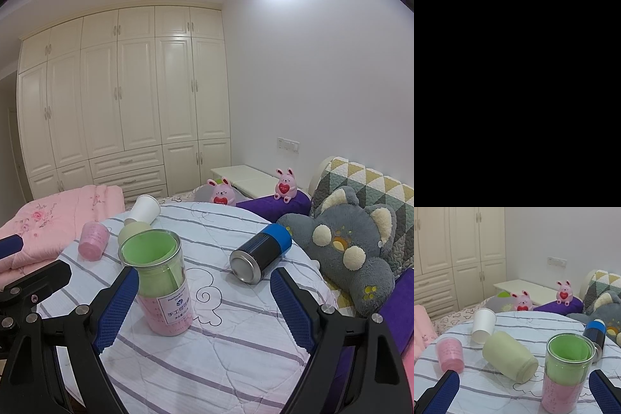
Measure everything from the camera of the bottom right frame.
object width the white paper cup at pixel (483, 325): 6.2 cm
